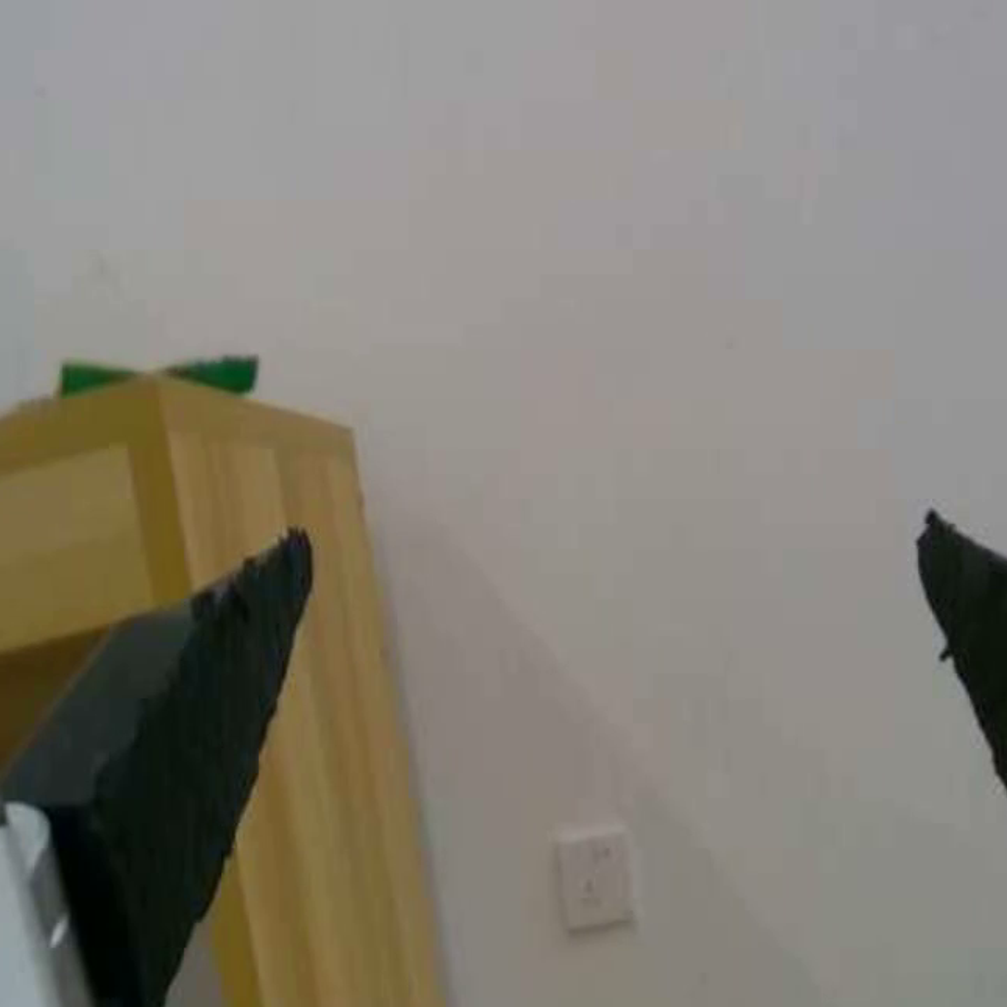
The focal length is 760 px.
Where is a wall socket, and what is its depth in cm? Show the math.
Location: (596, 893)
Opposite edges: (560, 881), (630, 874)
Size in the image = sqrt((630 - 560)^2 + (881 - 874)^2) = 70 px
Physical size: about 8.3 cm
Distance from the camera = focal length * physical size / size in the image = 760 * 8.3 / 70 = 90.1 cm
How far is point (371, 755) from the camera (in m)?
0.723
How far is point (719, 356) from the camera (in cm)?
86.9
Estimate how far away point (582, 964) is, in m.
0.915
